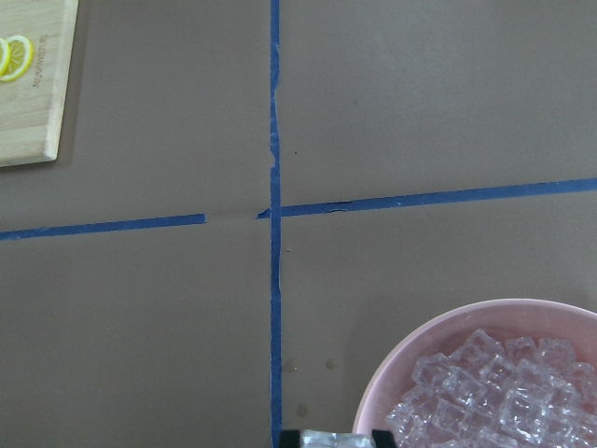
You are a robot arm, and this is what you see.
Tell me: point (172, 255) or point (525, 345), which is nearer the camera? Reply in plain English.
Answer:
Point (525, 345) is in front.
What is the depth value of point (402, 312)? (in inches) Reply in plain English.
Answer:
Point (402, 312) sits about 14.3 inches away.
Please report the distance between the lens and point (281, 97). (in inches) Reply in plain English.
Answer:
Depth: 17.2 inches.
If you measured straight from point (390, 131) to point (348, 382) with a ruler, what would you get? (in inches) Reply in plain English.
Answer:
Straight line: 8.9 inches.
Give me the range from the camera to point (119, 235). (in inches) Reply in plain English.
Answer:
Roughly 17.5 inches.
